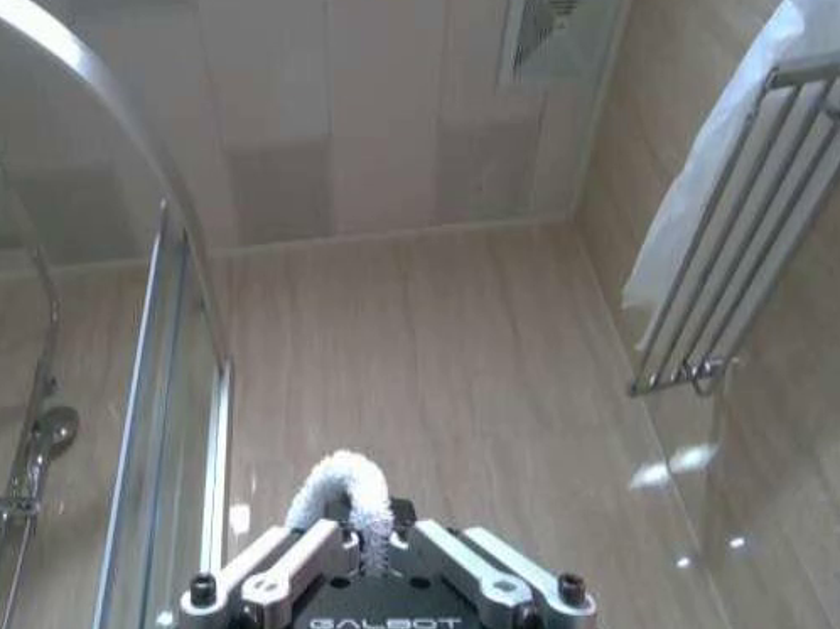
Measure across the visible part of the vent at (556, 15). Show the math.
True span ≈ 25.7 cm
Edges: (510, 8), (612, 24)
Span in pixels = √((612 − 510)² + (24 − 8)²) = 103 px
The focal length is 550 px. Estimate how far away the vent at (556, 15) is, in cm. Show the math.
Depth = focal length × true span / span in pixels = 550 × 25.7 / 103 = 137.2 cm
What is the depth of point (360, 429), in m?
1.346
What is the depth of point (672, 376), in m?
1.033
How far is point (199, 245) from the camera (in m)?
1.121
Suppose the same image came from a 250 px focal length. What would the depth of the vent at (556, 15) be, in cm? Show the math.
Depth = focal length × true span / span in pixels = 250 × 25.7 / 103 = 62.4 cm
